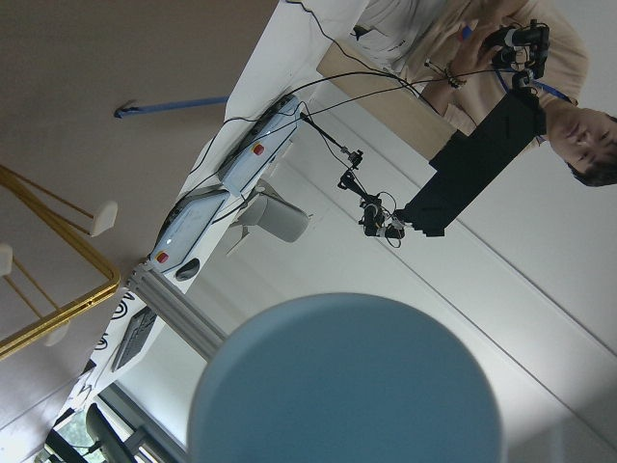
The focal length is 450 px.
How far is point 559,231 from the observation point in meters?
2.300

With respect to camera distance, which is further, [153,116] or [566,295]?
[566,295]

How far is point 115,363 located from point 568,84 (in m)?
1.828

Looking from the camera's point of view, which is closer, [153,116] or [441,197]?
[153,116]

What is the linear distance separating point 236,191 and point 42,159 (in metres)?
0.824

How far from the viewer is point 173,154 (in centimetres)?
64.0

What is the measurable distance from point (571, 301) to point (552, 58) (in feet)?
4.872

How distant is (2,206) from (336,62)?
0.924 meters

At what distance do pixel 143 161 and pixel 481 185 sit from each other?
2.770ft

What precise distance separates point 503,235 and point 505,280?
256 mm

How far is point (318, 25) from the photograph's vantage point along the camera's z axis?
3.306ft

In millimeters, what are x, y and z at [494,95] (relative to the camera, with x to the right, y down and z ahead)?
(593, -439, 1429)

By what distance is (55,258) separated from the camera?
0.584 meters

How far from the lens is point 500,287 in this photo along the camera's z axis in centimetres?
249.4

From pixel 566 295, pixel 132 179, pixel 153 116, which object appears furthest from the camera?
pixel 566 295

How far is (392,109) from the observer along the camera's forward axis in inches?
45.61

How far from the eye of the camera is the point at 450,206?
117.4 centimetres

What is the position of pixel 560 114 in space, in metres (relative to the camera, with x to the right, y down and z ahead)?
(0.738, -0.348, 1.307)

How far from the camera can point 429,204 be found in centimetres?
119.9

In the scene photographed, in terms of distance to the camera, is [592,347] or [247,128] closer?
[247,128]

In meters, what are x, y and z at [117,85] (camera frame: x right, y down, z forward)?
(-0.190, -0.147, 0.444)

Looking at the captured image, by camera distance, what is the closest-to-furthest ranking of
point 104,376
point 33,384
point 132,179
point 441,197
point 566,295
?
point 132,179 < point 33,384 < point 441,197 < point 104,376 < point 566,295

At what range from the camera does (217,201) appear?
1197 mm
